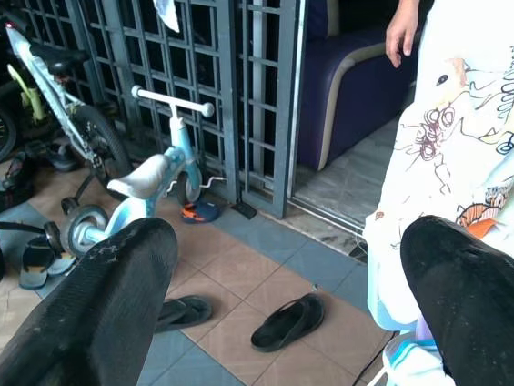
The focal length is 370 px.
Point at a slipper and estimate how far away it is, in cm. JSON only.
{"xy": [299, 316], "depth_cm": 98.4}
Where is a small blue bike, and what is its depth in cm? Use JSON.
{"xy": [87, 227], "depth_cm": 115.7}
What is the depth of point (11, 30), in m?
1.335
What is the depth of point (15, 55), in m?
1.514
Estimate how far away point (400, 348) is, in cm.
32.0
